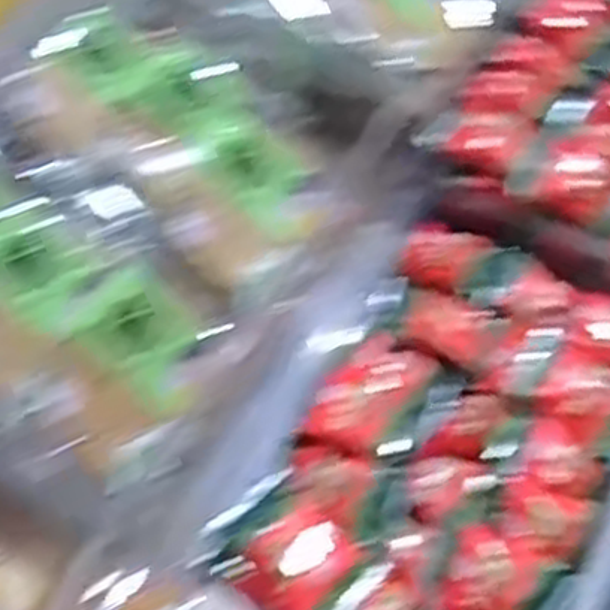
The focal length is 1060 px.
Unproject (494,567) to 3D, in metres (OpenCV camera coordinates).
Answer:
(0.105, 0.145, 0.588)

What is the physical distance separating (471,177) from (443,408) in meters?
0.15

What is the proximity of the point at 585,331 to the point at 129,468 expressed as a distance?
303 millimetres

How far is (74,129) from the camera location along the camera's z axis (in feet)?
1.99

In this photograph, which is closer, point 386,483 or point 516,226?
point 386,483

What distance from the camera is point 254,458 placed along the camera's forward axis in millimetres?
672

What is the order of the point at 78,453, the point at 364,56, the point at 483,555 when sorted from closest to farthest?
1. the point at 78,453
2. the point at 483,555
3. the point at 364,56

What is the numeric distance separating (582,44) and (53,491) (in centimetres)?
48.3

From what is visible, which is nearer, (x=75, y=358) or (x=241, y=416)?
(x=75, y=358)

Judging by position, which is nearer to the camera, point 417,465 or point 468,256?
point 417,465

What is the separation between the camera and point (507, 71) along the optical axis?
2.388ft

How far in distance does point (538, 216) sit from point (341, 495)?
23.5cm

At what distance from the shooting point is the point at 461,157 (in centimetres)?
69.2

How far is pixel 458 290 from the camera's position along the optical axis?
0.69 metres

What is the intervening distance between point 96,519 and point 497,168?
335 millimetres

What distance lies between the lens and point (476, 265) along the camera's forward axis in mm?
691

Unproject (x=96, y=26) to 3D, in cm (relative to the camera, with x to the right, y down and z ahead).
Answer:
(-12.7, -17.0, 65.2)

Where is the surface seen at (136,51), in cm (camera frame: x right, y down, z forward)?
(-10.0, -15.1, 63.5)

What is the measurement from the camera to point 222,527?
2.008ft

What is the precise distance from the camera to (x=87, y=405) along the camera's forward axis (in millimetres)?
539

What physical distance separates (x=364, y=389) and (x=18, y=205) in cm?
22.8

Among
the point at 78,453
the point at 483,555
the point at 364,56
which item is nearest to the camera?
the point at 78,453

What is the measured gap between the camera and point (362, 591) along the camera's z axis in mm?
596
